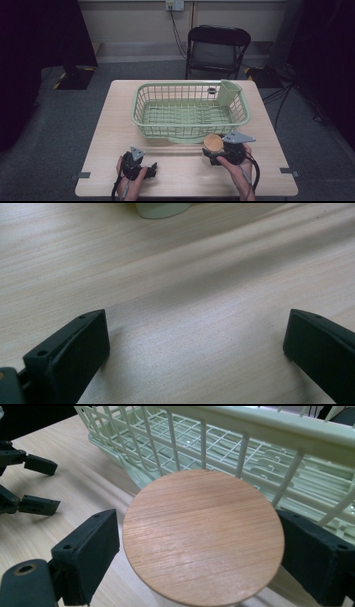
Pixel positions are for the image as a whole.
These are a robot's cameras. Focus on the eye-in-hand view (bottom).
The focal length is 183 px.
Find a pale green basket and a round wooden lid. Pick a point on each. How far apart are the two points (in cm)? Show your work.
Pale green basket: at (259, 431), depth ≈ 9.3 cm
Round wooden lid: at (202, 535), depth ≈ 7.5 cm
Difference in the image plane ≈ 6.0 cm
Depth difference = 9.3 - 7.5 = 1.8 cm
Total distance = sqrt(difference in the image plane^2 + depth difference^2) = sqrt(6.0^2 + 1.8^2) = 6.3 cm
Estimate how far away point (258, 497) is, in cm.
7.9
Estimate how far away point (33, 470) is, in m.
0.319
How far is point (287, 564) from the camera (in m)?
0.081
